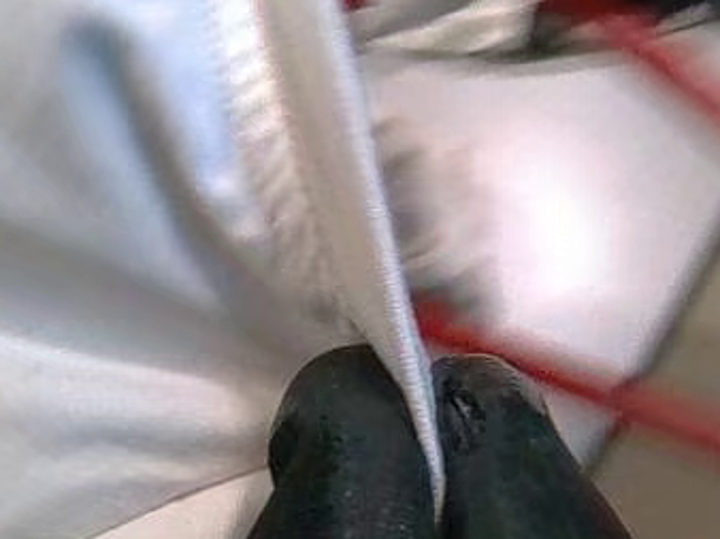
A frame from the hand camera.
viewer distance to pixel (358, 354): 8.1 cm.
depth reading for pixel (484, 503): 6.4 cm.
pixel (160, 439) distance from lens: 9.8 cm.
